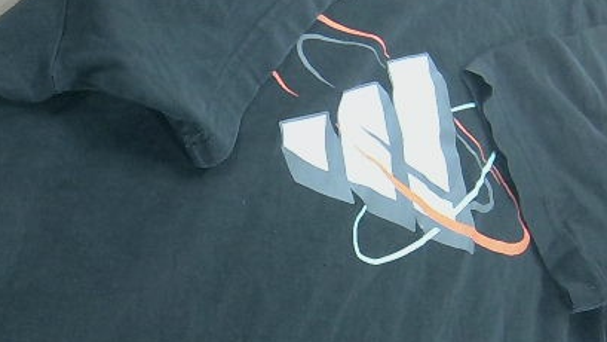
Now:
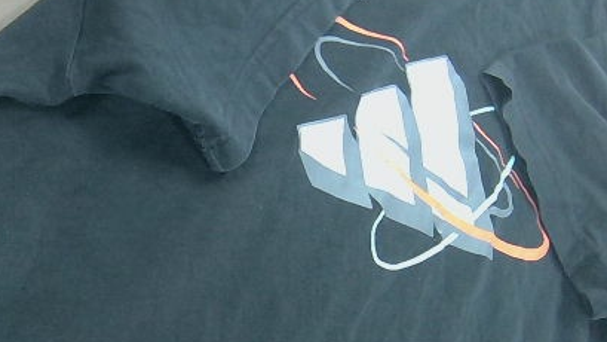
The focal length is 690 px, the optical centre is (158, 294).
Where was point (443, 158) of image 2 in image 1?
[424, 154]
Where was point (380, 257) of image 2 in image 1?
[362, 252]
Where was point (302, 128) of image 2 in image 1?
[284, 125]
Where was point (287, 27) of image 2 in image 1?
[269, 25]
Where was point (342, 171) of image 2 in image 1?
[324, 167]
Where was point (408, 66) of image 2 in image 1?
[390, 63]
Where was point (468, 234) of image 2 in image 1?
[449, 228]
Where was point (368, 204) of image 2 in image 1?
[350, 199]
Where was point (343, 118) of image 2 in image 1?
[325, 115]
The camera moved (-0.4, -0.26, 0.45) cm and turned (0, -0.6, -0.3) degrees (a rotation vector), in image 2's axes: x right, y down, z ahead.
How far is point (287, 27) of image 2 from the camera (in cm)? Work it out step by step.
Match in image 1: (269, 25)
Lens distortion: small
Corrected for the turn = (269, 25) rotated by (0, 0.6, 0.3) degrees = (278, 25)
Disparity in x = 278 − 287 = -9 px, too small to triangulate
Depth by eye ≈ 36.4 cm
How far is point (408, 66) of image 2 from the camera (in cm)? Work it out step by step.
Match in image 1: (390, 63)
Lens distortion: small
Corrected for the turn = (390, 63) rotated by (0, 0.6, 0.3) degrees = (399, 63)
Disparity in x = 399 − 408 = -9 px, too small to triangulate
Depth by eye ≈ 40.8 cm
